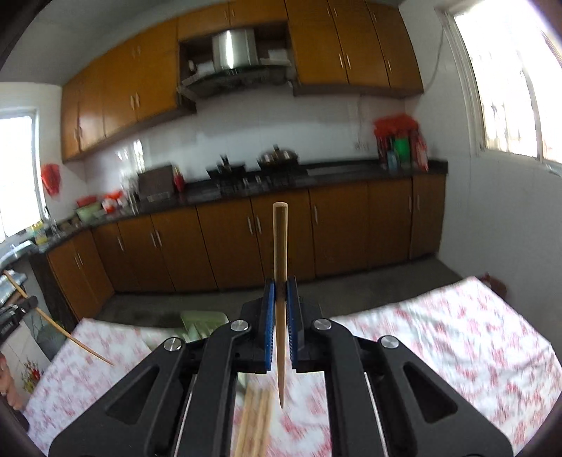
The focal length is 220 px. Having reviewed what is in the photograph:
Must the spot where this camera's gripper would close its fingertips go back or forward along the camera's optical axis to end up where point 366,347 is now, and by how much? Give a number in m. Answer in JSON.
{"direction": "back", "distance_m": 0.058}

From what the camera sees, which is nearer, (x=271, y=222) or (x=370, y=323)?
(x=370, y=323)

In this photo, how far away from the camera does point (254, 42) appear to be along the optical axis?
3.950 feet

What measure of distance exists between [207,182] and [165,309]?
113.4 centimetres

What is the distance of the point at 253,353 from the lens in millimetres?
69

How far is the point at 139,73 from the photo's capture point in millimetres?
1145

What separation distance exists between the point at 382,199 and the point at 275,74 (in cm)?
119.5

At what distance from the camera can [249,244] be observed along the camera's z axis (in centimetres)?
145.0

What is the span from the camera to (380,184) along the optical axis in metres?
1.339

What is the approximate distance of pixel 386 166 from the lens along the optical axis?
168.1cm

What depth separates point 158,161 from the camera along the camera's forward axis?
5.791 feet

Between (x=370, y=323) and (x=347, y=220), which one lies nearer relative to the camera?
(x=370, y=323)

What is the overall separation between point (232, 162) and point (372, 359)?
1.901 metres

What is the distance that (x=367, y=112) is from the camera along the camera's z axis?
1.675 m

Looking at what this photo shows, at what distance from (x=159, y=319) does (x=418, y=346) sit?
1.592 m

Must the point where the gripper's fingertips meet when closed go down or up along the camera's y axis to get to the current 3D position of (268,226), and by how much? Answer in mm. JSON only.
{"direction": "up", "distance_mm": 50}

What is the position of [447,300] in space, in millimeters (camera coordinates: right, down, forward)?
(416, 178, 401)

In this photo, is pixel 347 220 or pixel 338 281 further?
pixel 338 281

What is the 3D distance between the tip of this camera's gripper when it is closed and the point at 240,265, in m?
1.422

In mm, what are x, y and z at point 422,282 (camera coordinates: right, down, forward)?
(1054, 400, 1331)

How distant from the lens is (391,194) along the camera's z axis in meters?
1.363

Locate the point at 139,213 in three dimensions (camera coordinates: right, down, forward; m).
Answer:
(-1.035, -0.113, 1.350)

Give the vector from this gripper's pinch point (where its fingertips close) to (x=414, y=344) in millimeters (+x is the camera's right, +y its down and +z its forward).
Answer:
(260, 189, 189)

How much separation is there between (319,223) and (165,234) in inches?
42.54

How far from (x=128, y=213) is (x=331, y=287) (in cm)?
165.8
